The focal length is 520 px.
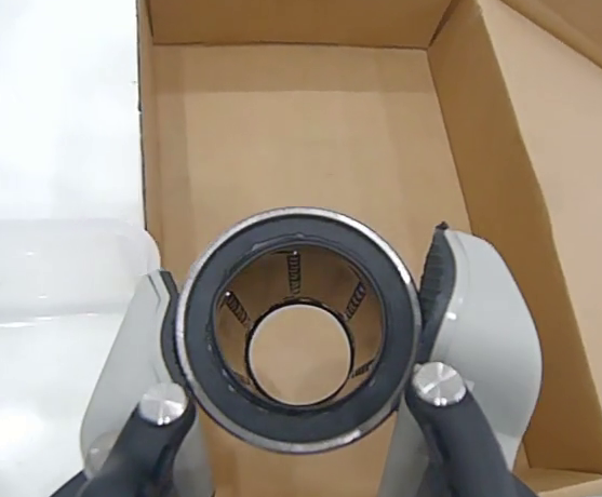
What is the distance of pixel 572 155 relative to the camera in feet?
1.067

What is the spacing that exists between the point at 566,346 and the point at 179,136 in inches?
10.24

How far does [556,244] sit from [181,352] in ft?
0.772

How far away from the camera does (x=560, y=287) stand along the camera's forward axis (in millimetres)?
269

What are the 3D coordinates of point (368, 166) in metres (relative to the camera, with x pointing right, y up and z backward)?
(0.042, 0.054, -0.349)

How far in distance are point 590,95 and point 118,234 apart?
362mm

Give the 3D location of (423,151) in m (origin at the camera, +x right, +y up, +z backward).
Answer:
(0.082, 0.067, -0.361)

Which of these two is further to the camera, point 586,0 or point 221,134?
point 586,0

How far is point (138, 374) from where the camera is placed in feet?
0.321

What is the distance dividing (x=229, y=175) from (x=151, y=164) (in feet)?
0.194

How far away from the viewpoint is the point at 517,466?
0.288 meters

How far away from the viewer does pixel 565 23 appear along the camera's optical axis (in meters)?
0.385

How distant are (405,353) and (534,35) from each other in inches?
13.76

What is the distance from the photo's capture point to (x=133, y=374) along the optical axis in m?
0.098

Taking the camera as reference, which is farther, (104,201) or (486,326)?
(104,201)

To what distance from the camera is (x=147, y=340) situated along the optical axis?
0.103 metres

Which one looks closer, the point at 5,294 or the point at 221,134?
the point at 5,294

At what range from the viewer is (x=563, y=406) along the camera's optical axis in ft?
0.864

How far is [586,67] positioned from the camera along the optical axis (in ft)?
1.333

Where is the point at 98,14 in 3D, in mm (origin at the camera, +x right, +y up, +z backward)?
(-143, 163, -368)

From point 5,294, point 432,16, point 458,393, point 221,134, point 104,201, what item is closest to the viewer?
point 458,393

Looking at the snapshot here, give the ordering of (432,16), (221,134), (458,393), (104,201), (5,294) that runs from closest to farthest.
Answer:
(458,393), (5,294), (104,201), (221,134), (432,16)

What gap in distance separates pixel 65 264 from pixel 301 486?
164 millimetres
